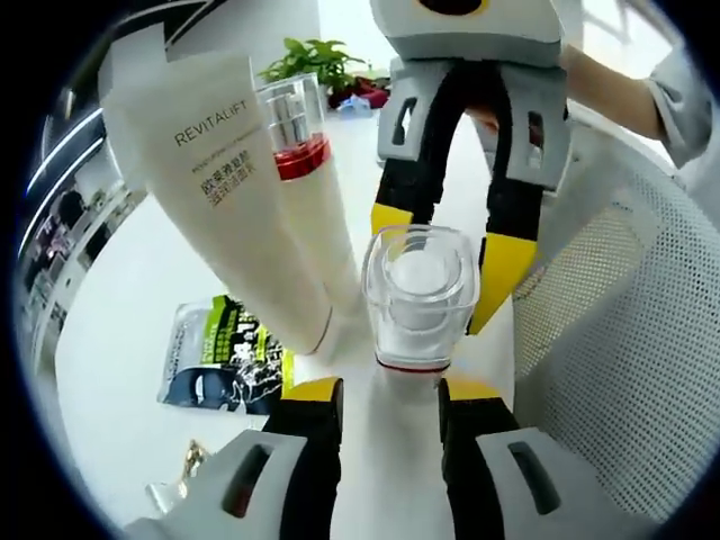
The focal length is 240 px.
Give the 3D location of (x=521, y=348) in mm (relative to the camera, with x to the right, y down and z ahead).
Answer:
(114, 58, 166)

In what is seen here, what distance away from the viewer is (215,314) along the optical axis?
190mm

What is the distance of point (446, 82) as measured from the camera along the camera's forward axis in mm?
80

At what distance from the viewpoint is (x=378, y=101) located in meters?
0.708

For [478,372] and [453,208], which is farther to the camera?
[453,208]

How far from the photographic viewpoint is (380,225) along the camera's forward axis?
0.339 ft

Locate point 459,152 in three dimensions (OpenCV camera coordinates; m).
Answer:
(0.145, -0.237, 0.393)

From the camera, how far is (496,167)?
3.15 inches

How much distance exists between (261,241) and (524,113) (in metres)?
0.114

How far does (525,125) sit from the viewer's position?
0.222ft

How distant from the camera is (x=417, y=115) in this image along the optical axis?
3.51 inches

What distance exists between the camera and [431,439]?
12.5 centimetres

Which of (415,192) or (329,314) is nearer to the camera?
(415,192)

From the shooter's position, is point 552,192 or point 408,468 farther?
point 408,468

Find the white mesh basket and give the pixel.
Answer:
(630, 338)

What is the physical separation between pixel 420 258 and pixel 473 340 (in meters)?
0.119

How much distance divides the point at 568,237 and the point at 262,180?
0.225 meters

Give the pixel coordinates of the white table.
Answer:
(124, 293)

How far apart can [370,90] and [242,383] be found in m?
0.953
